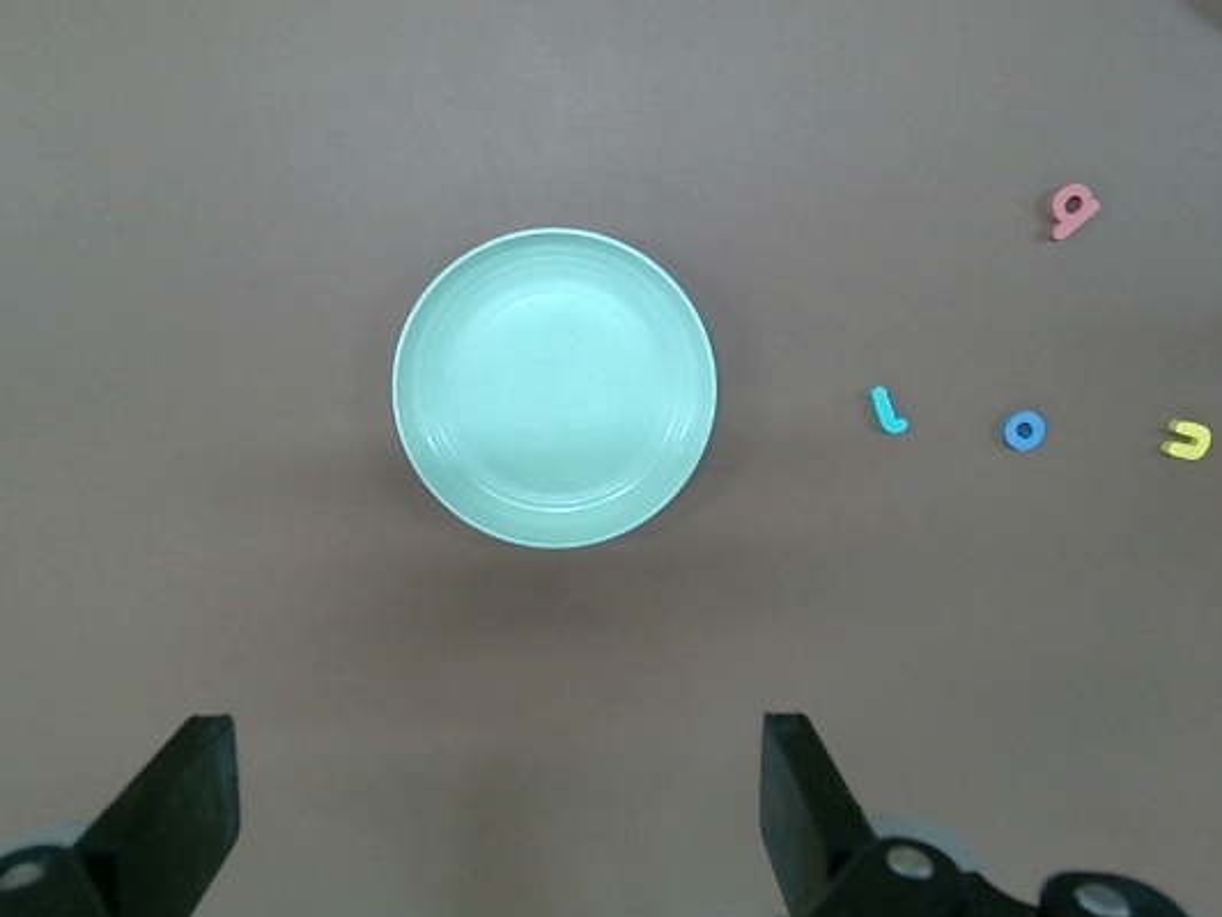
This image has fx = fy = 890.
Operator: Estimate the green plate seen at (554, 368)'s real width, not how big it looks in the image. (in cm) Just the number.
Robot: 19.7
